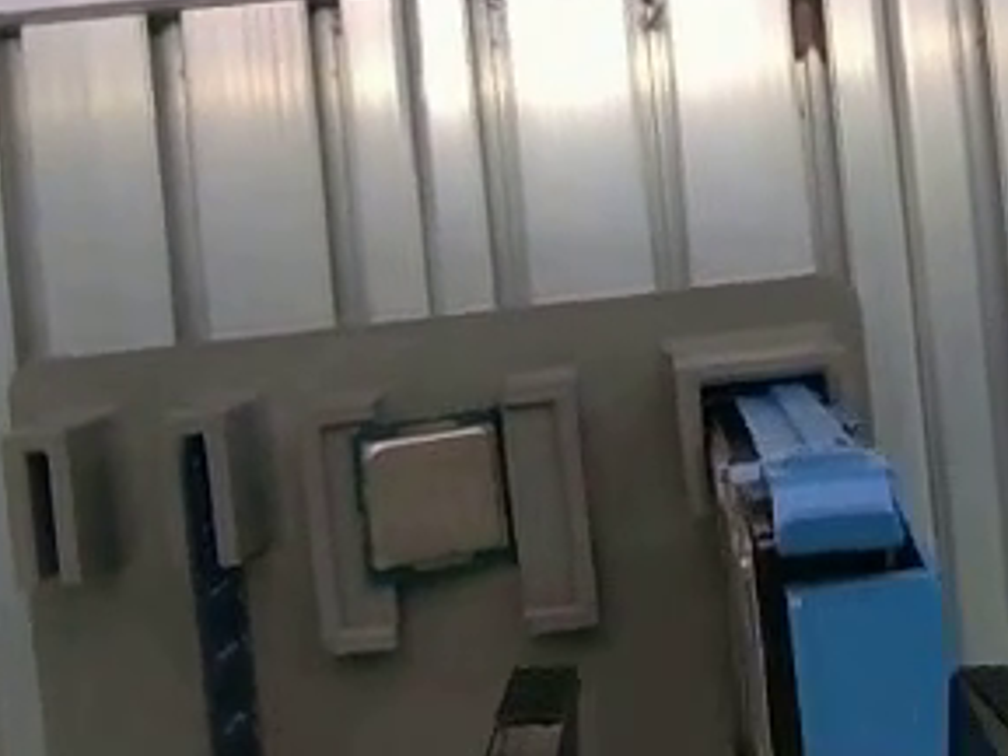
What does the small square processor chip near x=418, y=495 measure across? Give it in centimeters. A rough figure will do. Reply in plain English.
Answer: For the small square processor chip near x=418, y=495, the width is 3 centimetres.
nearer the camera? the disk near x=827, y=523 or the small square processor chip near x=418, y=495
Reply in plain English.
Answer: In the depth comparison of the disk near x=827, y=523 and the small square processor chip near x=418, y=495, the closer one is the disk.
